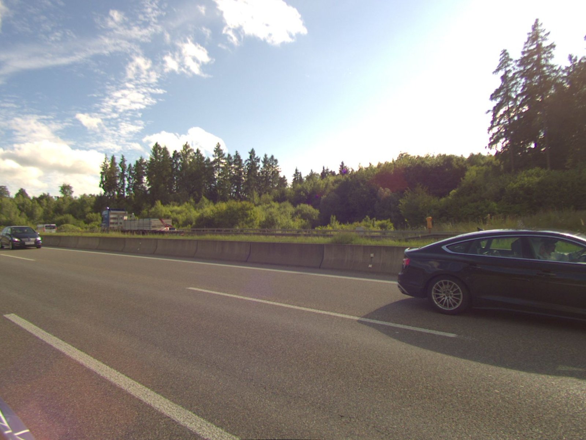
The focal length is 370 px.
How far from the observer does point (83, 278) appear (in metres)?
10.5

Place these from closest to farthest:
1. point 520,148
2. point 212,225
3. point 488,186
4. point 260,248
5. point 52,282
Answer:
point 52,282 → point 260,248 → point 488,186 → point 212,225 → point 520,148

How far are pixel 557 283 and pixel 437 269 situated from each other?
61.4 inches

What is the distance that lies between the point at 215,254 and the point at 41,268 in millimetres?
6507

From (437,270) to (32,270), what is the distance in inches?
534

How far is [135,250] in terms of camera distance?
20019 mm

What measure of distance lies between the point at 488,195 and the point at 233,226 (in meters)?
31.0

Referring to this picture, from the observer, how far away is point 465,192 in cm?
4296

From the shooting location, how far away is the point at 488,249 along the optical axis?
675cm

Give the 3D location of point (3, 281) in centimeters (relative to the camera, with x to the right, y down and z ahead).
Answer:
(-823, 169, 1014)

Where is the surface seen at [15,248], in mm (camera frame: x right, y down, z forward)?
(-19814, 1980, 25457)

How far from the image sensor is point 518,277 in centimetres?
529

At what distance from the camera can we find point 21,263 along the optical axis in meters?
15.8

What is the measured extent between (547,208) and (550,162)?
4634 centimetres

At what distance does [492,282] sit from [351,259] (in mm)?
6156

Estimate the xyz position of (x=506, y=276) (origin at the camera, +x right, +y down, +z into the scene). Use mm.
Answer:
(3101, 801, 5426)

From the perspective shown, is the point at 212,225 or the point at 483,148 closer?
the point at 212,225

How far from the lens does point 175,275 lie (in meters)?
10.9

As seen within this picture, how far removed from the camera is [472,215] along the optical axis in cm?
3797

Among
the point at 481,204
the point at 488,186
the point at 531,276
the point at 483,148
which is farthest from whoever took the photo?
the point at 483,148

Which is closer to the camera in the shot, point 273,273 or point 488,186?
point 273,273

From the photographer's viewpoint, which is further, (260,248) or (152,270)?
(260,248)

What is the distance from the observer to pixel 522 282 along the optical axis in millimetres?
5293
